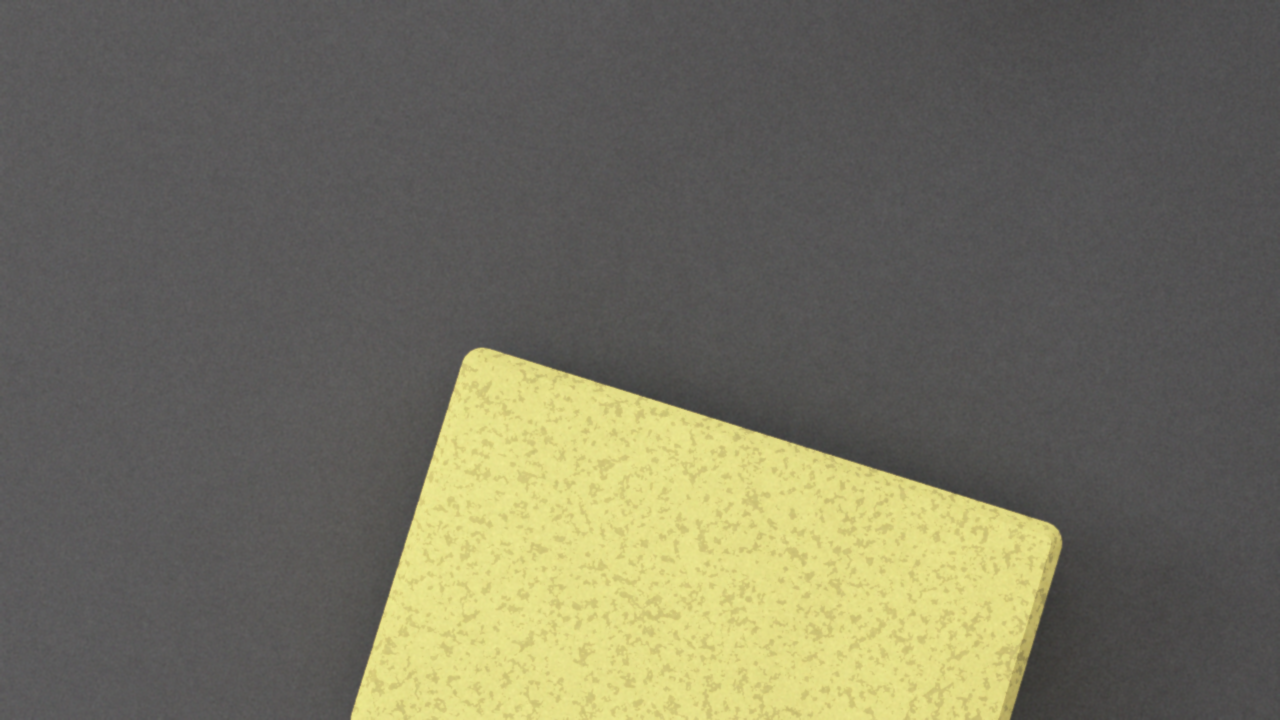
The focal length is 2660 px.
1. Pixel (666, 351) — depth, in mm?
439 millimetres
2. What's the distance from my viewpoint to pixel (897, 614), in mm?
410 millimetres
3. Tell me how far into the scene pixel (473, 634) sits, measured from the camera. In mm, please.
410 millimetres
4. Guess how far pixel (766, 328) is from the lens. In mm, please.
439 millimetres
5. What is the distance between the camera and pixel (69, 14), in mm?
441 millimetres
6. Estimate the distance from the camera to pixel (1029, 634). In mm, please.
411 millimetres
7. Tell me the distance from the camera to pixel (1119, 639). In mm, please.
437 millimetres
